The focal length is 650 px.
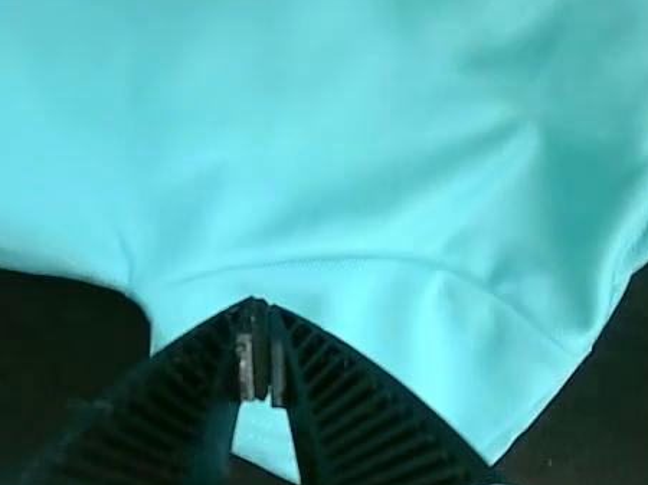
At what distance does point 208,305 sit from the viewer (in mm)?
197

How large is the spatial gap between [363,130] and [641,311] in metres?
0.11

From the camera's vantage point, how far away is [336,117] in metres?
0.19

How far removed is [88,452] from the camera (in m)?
0.09

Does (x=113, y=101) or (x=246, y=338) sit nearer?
(x=246, y=338)

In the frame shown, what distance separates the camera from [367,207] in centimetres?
19.8

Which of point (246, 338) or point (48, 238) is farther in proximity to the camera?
point (48, 238)

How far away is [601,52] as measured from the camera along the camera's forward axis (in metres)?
0.19

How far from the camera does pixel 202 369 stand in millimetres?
113

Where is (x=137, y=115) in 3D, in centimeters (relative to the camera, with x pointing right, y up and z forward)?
(-5.6, 3.8, 19.2)

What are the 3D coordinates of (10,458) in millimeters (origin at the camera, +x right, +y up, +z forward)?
(-112, -77, 234)

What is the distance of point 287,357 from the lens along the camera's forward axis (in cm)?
11.6

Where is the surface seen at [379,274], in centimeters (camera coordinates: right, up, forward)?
(1.7, -1.0, 20.0)

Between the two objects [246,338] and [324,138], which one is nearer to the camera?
[246,338]

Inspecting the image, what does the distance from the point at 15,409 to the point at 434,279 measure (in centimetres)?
15.1

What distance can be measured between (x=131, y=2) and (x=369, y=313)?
11.4 centimetres

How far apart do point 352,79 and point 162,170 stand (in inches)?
2.51

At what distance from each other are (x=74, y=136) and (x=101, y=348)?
0.07 m

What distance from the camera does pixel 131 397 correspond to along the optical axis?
10.2 cm

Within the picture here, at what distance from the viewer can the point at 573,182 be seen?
0.656 ft

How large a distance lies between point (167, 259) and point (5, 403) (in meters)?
0.09
